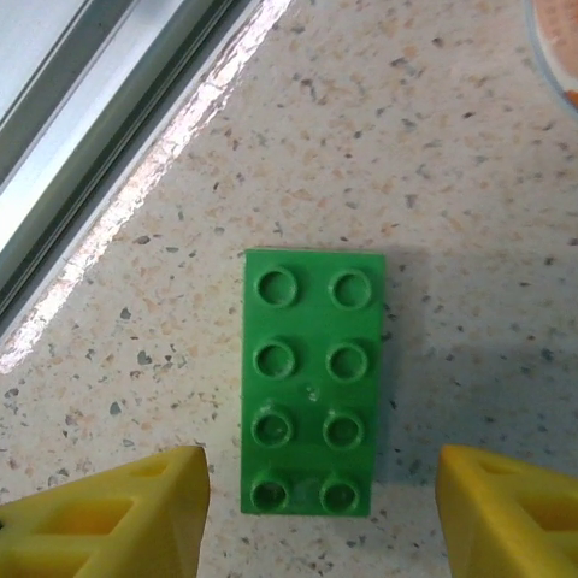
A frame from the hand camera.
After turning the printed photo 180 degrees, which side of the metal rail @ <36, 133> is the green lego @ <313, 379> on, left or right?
left
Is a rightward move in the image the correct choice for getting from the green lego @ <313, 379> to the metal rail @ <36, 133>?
no
